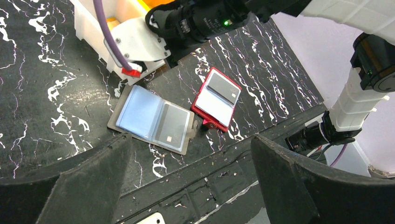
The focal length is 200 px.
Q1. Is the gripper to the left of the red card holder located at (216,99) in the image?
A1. Yes.

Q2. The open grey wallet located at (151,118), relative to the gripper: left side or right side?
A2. Left.

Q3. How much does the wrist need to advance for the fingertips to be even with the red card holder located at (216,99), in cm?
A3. 26.7 cm.

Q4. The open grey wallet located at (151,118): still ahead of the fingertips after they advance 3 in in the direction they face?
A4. Yes.

